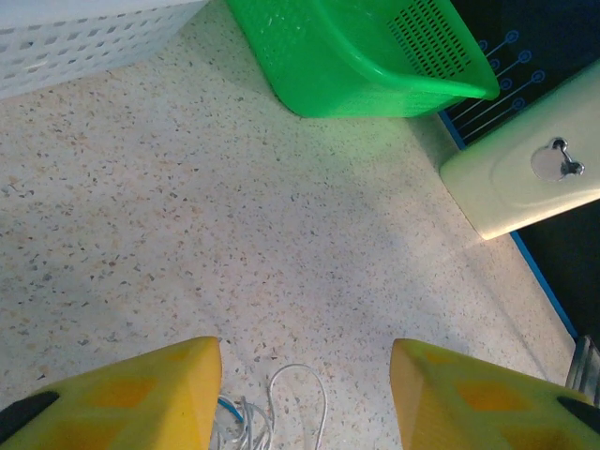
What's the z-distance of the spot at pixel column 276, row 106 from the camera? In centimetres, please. ~33.2 centimetres
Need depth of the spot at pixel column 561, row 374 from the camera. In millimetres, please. ~452 millimetres
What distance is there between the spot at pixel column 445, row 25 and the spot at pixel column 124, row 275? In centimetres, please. ~54.6 centimetres
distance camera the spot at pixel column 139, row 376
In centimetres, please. ~7.1 centimetres
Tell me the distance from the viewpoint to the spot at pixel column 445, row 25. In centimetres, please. ~52.0 centimetres
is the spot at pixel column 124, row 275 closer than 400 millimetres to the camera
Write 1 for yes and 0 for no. 1
